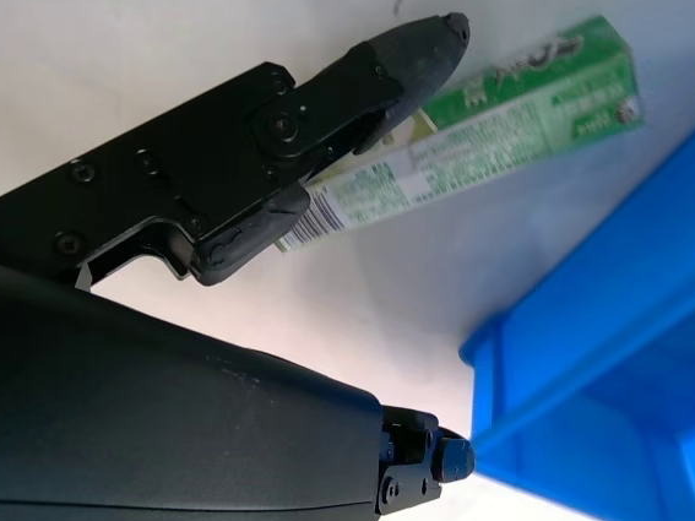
Input: In this photo, does pixel (484, 304) lie less than 170 millimeters from the point the shot was taken from? Answer in JSON.
Output: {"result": false}
Input: How much distance separates the camera from pixel (587, 299) (millimetres)? Answer in JSON.
Output: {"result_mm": 187}
Input: Between pixel (435, 120) and pixel (300, 258), which is further from where the shot was taken? Answer in JSON.
Output: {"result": "pixel (300, 258)"}
Input: How far into the scene is pixel (575, 254), counting from the camera (millimetres)? Answer in JSON.
Output: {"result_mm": 214}
Input: depth of pixel (635, 434)
Answer in millimetres. Answer in JSON.
Output: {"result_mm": 244}
Input: Can you tell how far pixel (678, 399) is from the camera (millimetres)? Answer in JSON.
Output: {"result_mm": 243}
